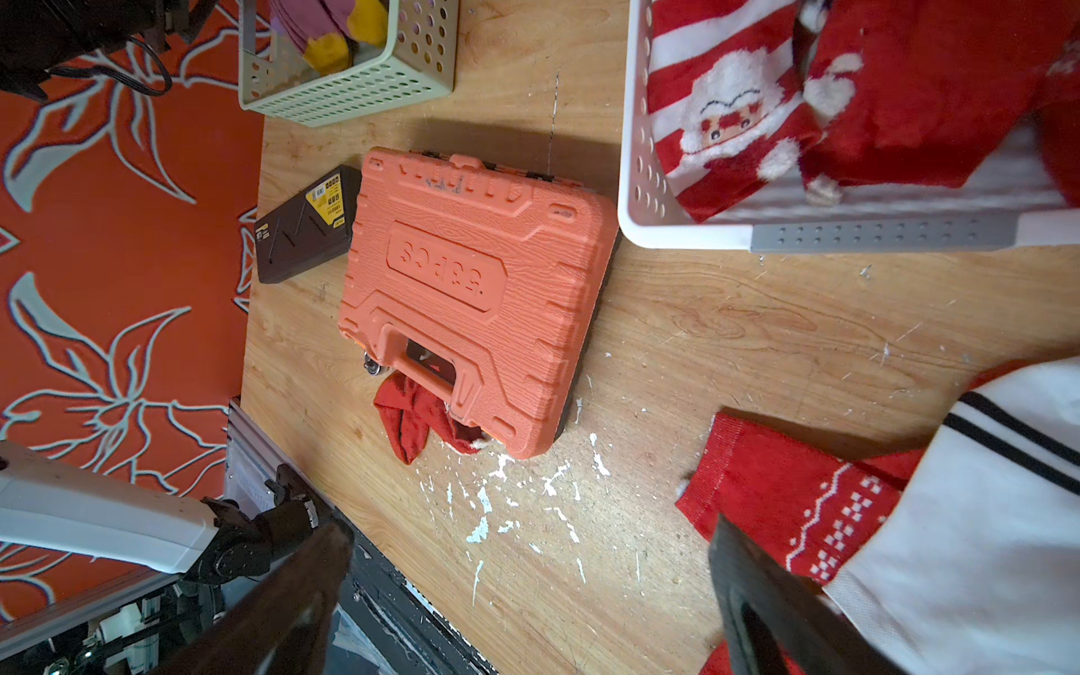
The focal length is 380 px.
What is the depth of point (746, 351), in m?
0.248
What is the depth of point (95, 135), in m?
0.502
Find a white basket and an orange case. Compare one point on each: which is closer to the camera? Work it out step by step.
White basket: pixel (399, 76), depth ≈ 34.8 cm
Orange case: pixel (481, 249), depth ≈ 29.6 cm
Depths: 29.6 < 34.8
Closer to the camera: orange case
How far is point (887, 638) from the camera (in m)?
0.181
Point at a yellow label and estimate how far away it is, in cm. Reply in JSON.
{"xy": [324, 198], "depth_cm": 47.1}
